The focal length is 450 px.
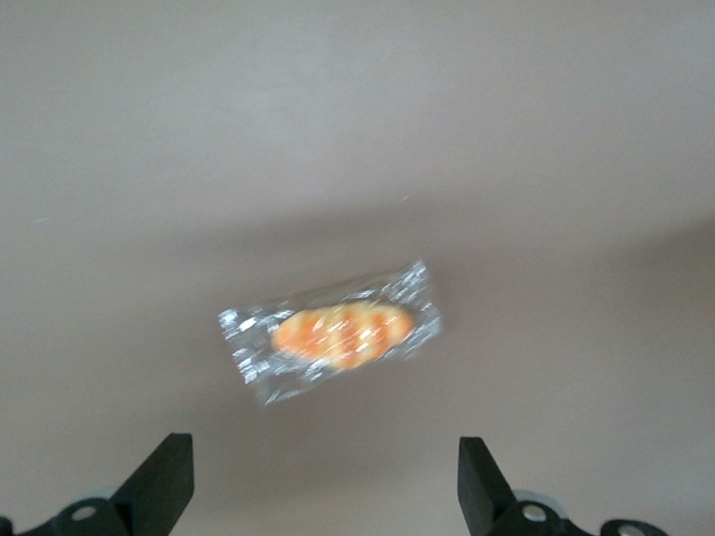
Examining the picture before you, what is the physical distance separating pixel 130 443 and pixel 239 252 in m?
0.25

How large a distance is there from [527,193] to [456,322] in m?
0.15

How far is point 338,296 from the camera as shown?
46.1 cm

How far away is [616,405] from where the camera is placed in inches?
20.91

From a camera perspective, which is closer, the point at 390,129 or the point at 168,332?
the point at 390,129

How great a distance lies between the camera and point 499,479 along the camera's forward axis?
117mm

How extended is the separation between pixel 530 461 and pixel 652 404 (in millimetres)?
161

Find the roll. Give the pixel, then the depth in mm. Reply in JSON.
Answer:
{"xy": [335, 333], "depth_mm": 448}

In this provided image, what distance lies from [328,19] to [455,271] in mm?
265

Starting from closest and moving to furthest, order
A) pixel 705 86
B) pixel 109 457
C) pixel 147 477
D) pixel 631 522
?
1. pixel 631 522
2. pixel 147 477
3. pixel 705 86
4. pixel 109 457

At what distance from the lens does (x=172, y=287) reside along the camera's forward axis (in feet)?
1.46

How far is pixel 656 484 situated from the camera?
0.56m

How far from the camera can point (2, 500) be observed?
19.02 inches

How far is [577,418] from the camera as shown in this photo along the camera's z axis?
0.53 meters

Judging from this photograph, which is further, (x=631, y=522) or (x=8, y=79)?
(x=8, y=79)

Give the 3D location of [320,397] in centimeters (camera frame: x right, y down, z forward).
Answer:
(-4.1, 14.1, 49.0)

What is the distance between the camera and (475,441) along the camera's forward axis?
13.9 centimetres

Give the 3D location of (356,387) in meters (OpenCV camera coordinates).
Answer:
(-0.001, 0.130, 0.491)
